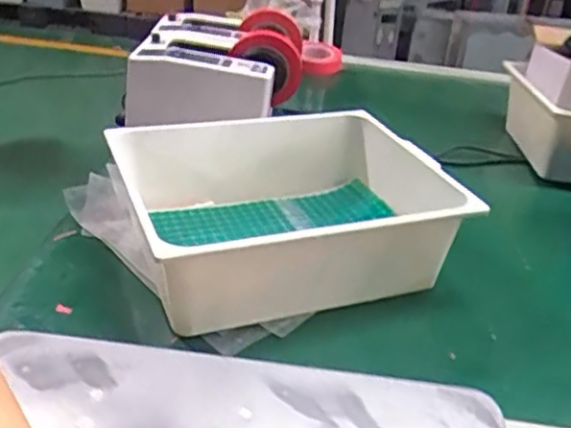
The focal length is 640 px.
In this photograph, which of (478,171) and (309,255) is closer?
(309,255)

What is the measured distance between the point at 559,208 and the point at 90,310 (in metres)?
0.70

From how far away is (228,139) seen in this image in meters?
0.82

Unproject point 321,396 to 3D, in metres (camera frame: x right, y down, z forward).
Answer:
(0.023, 0.118, 0.418)

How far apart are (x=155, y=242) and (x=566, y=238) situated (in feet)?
1.99

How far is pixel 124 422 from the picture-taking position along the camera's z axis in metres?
0.39

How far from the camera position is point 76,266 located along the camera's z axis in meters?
0.73

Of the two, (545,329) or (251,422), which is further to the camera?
(545,329)

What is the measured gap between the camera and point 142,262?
29.03 inches

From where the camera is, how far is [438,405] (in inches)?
16.37

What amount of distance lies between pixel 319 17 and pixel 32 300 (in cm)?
93.3

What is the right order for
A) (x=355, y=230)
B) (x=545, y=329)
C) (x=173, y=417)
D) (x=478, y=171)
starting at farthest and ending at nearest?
(x=478, y=171)
(x=545, y=329)
(x=355, y=230)
(x=173, y=417)

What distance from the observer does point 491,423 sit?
1.333 feet

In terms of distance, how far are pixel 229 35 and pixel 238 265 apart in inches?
21.86

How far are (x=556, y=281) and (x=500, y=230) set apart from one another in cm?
18.8

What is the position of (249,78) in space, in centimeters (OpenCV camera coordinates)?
(-5.4, -20.0, 94.9)

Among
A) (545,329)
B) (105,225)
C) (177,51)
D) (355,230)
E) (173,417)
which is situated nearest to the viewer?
(173,417)

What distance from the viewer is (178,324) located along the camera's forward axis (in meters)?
0.64

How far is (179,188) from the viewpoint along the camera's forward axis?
80.1 cm

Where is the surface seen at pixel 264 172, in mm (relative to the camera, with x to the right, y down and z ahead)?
(-27, -54, 837)

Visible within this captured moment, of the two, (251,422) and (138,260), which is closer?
(251,422)

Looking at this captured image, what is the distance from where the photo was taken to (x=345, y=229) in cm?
60.1

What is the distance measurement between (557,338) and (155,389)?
1.514 feet
